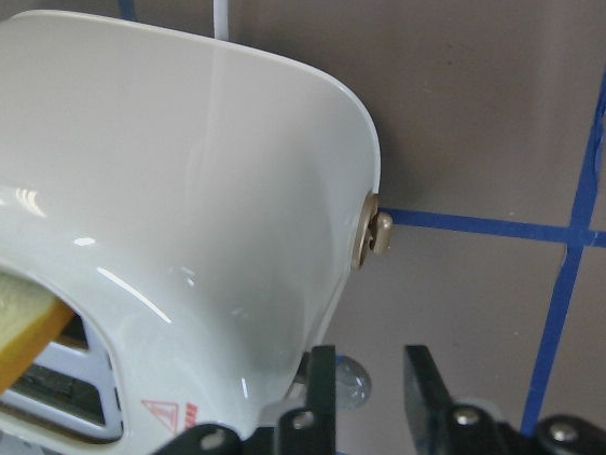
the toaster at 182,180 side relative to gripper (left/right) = Left.
